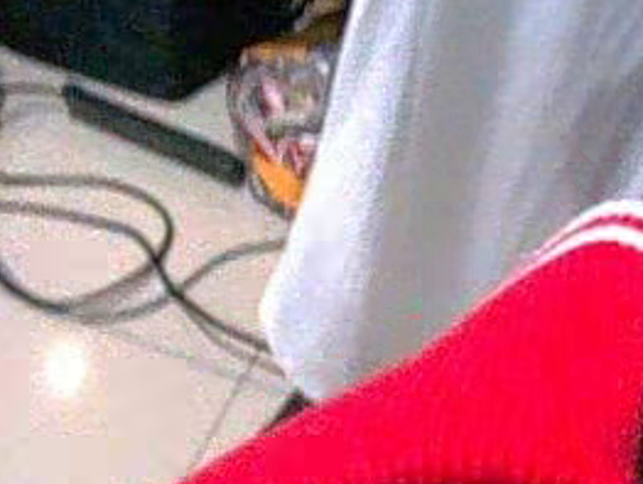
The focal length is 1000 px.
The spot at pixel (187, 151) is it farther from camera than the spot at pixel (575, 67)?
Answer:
Yep.
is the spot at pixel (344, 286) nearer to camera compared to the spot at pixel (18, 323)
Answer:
Yep.
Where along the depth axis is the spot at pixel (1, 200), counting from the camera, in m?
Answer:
1.222m.
